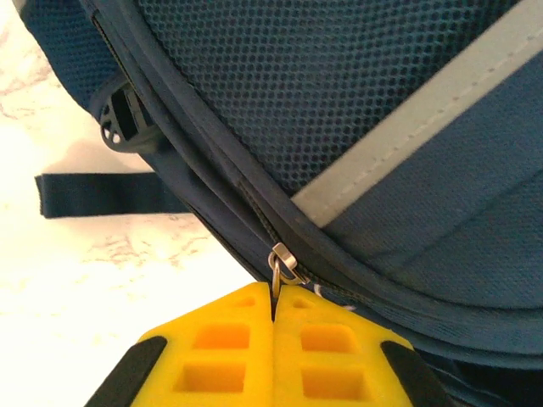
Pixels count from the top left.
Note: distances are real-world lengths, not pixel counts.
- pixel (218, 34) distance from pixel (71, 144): 6 in
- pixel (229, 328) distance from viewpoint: 3 in
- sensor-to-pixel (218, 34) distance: 3 in
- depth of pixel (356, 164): 3 in
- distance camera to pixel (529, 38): 3 in
